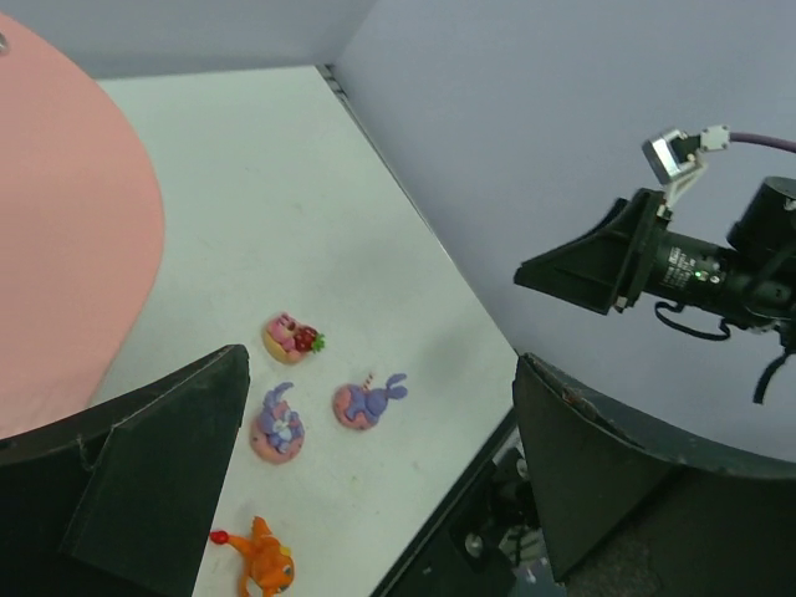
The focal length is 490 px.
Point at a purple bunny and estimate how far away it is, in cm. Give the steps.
Position in the image: (368, 403)
Endpoints: (346, 409), (407, 393)
Span in pixels = √((407 - 346)² + (409 - 393)²) = 63 px
Actual span ≈ 8.0 cm
Depth = focal length · actual span / span in pixels = 490 · 8.0 / 63 = 62.2 cm
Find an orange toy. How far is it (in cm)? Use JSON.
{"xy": [266, 559], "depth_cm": 45.2}
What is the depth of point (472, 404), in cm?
76.7
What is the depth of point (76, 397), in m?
0.150
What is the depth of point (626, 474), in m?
0.076
